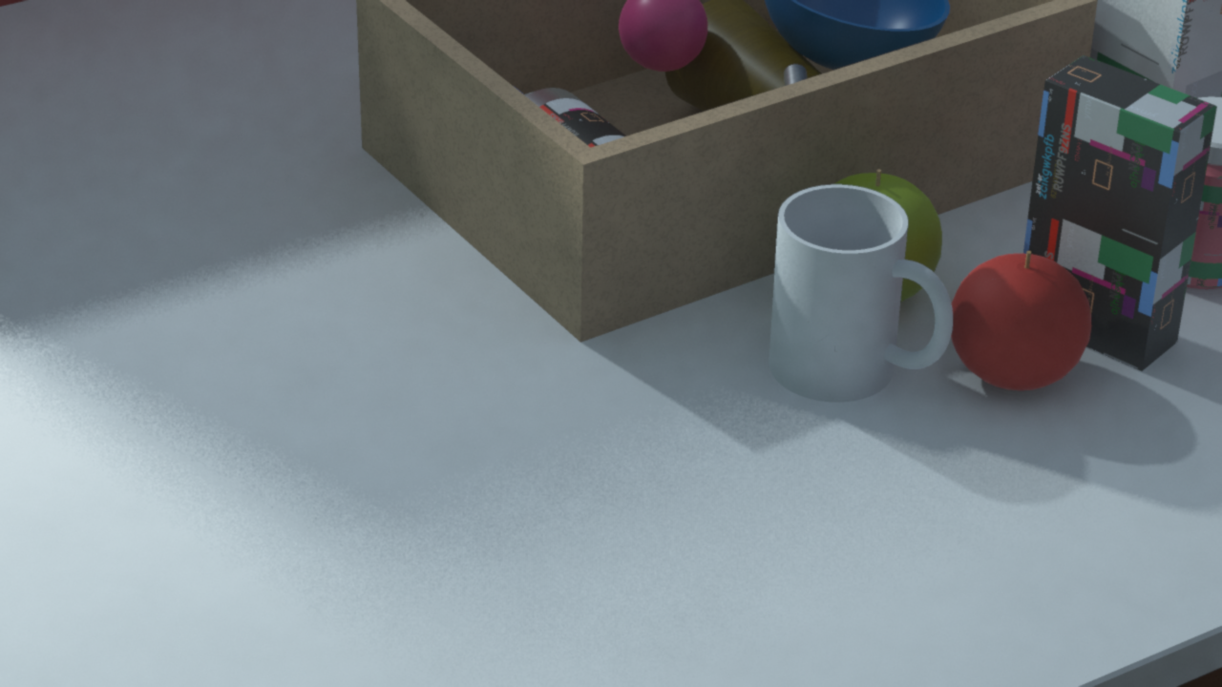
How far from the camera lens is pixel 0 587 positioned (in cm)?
137.2

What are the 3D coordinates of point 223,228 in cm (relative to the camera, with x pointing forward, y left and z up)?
(165.6, 23.8, 7.1)

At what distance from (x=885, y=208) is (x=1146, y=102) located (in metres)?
0.154

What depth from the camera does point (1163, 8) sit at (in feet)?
5.421

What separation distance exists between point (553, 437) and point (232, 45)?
19.68 inches

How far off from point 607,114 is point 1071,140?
0.374 m

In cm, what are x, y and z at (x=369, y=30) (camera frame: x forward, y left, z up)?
(167.5, 15.0, 19.5)

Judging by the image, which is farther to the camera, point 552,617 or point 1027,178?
point 1027,178

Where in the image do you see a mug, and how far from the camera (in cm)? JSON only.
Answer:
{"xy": [845, 295], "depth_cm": 147.8}

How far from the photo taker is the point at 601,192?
4.963 ft

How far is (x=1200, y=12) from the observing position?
1.650 meters

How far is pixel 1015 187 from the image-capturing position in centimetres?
171.5

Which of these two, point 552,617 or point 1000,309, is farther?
point 1000,309

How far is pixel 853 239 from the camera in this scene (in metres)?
1.536

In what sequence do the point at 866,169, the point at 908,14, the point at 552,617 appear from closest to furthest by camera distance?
the point at 552,617
the point at 866,169
the point at 908,14

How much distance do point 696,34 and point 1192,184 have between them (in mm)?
350

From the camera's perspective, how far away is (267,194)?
1690mm

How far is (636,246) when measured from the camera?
5.083 ft

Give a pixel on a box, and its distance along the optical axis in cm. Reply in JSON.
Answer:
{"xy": [1121, 200], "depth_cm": 150.5}
